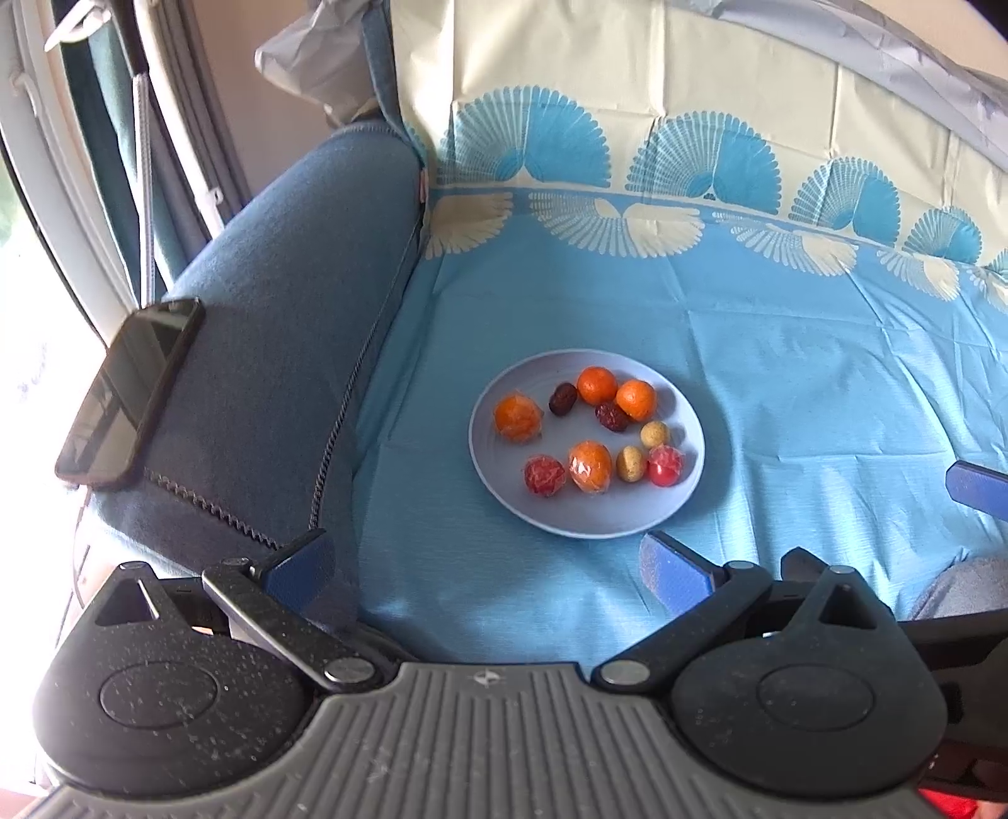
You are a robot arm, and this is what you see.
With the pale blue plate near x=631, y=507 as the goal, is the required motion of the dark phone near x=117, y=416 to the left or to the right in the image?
right
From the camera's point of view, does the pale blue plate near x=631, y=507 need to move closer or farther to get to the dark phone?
closer
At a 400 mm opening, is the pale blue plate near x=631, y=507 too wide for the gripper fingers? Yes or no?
no
